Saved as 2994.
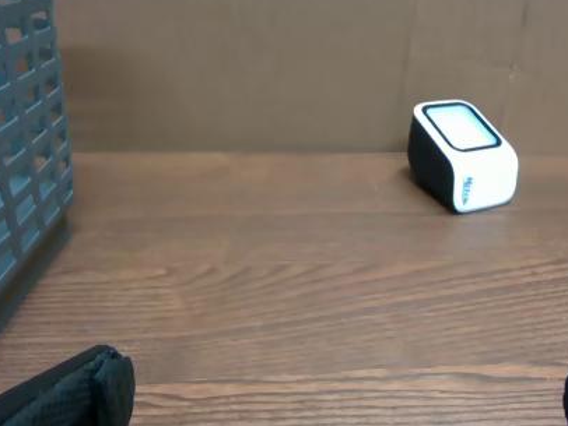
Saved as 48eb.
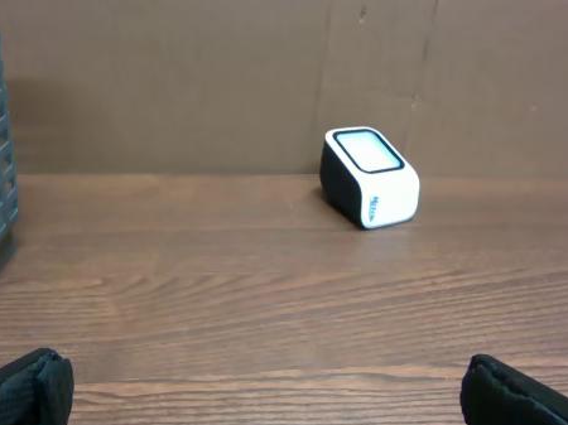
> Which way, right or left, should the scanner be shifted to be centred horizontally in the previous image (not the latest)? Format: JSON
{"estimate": "left"}
